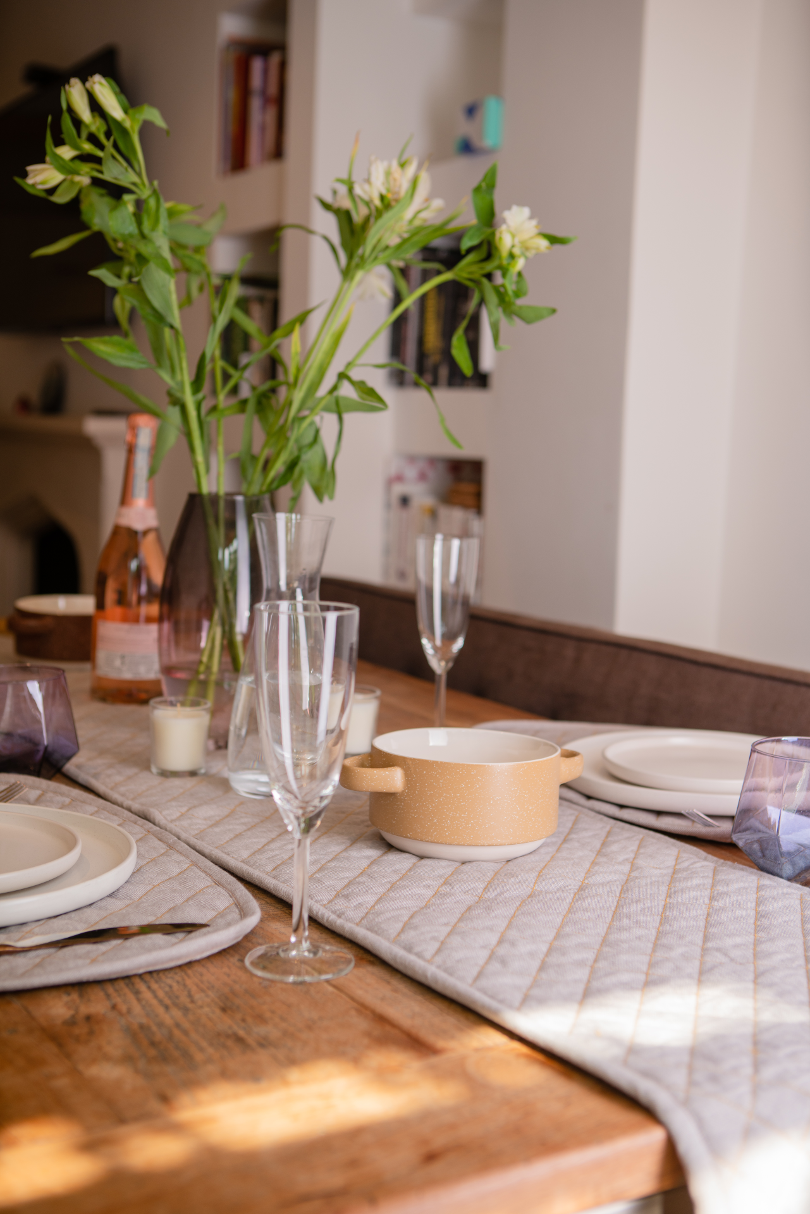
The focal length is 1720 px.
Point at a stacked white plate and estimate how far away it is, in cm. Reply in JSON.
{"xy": [666, 770], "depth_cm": 154.9}
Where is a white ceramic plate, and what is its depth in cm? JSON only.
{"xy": [637, 793], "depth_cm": 144.6}
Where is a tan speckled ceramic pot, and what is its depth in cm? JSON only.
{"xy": [461, 791], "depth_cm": 128.0}
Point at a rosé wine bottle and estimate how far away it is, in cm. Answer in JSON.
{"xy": [130, 583], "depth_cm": 185.1}
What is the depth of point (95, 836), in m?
1.270
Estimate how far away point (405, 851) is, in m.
1.316
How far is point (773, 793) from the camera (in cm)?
131.2
